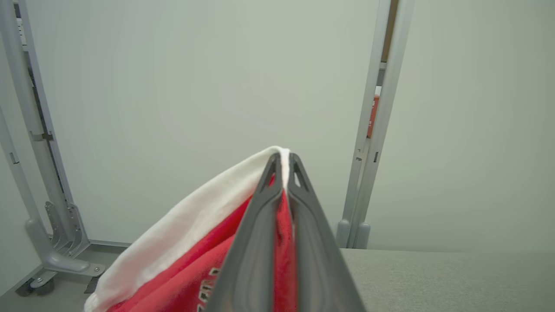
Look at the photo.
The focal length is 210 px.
Q: Need to know if the spot at [52, 203] is further from the camera than the spot at [475, 117]. Yes or no?
A: yes
Q: What depth does the camera see the spot at [116, 11] at? Answer in centimeters.
A: about 53.4 centimetres
Q: quick check: the spot at [380, 165] or the spot at [377, 21] closer to cam?
A: the spot at [377, 21]
Q: What is the distance between the camera and the spot at [249, 120]? Answer in centimeters.
A: about 62.3 centimetres
Q: Please estimate how far the spot at [249, 120] lies from the spot at [468, 130]. Answer in centimeters.
A: about 64.9 centimetres
Q: From the camera, how far is the spot at [468, 130]? Answer in centimeters.
A: about 60.9 centimetres
Q: Quick check: how far is the spot at [116, 11] from the spot at [475, 117]? Answer in centimeters.
A: about 103.6 centimetres
